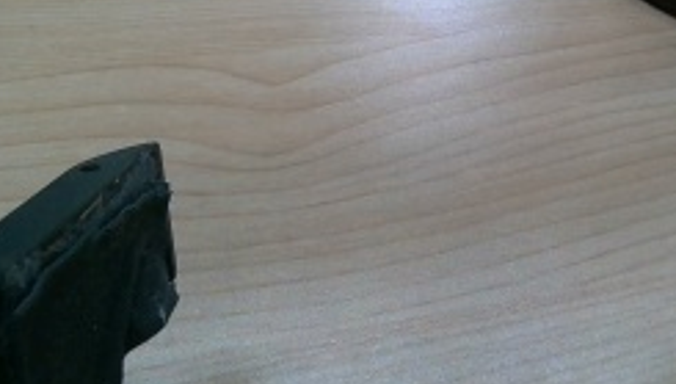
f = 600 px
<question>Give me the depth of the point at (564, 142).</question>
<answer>approximately 5.9 in</answer>
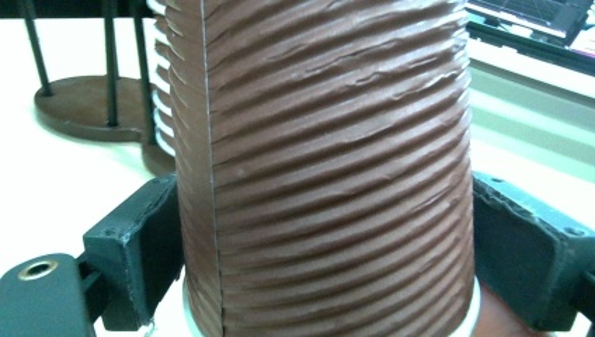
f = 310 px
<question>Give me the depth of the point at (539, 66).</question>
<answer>approximately 48.0 in</answer>
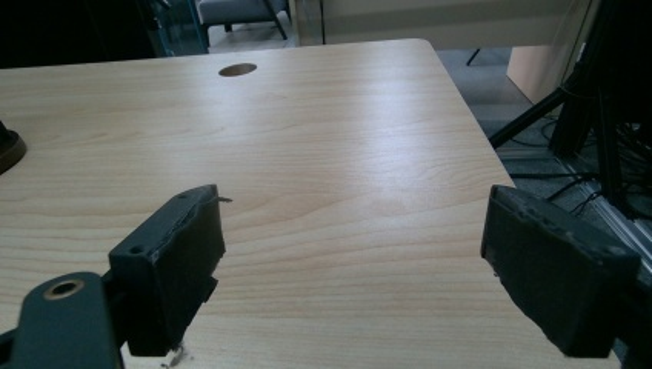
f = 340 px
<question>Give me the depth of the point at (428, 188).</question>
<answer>approximately 8.2 in</answer>
